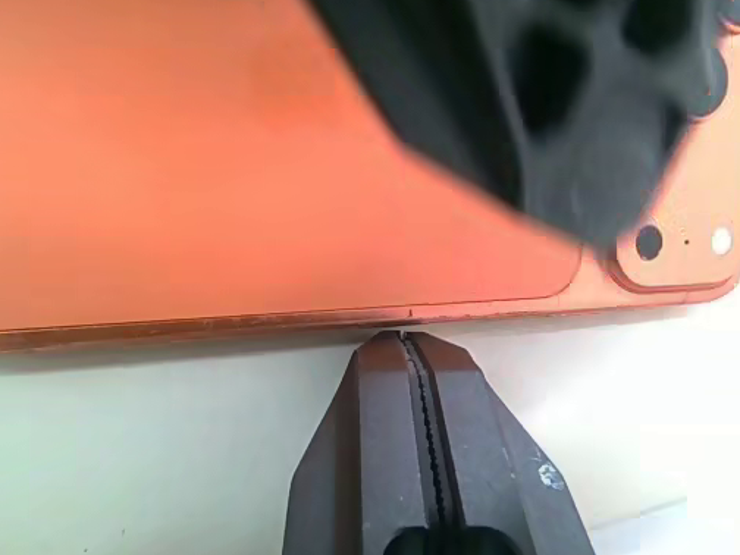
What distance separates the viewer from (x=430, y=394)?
73 mm

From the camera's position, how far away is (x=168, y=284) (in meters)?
0.082

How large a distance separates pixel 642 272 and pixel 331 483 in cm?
8.6

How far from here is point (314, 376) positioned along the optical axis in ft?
0.313

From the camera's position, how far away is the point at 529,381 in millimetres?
115

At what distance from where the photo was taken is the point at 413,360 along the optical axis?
0.080m

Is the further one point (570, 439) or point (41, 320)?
point (570, 439)

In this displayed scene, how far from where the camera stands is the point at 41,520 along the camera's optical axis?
8.0cm

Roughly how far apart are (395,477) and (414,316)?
0.040 meters

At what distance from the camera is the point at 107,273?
0.255 ft

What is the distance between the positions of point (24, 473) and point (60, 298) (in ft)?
0.089

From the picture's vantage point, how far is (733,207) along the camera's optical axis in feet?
0.439

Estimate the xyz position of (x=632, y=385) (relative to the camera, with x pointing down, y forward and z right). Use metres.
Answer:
(0.024, 0.126, 0.057)

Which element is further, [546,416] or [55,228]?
[546,416]

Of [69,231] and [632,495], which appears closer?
[69,231]

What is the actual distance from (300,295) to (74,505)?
46mm

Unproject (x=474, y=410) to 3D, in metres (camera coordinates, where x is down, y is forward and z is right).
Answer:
(0.016, 0.069, 0.013)

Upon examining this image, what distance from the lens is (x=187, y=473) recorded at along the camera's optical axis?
8.8cm

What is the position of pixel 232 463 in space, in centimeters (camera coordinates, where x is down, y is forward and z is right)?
(3.0, 9.0, -2.2)

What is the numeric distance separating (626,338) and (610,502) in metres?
0.035
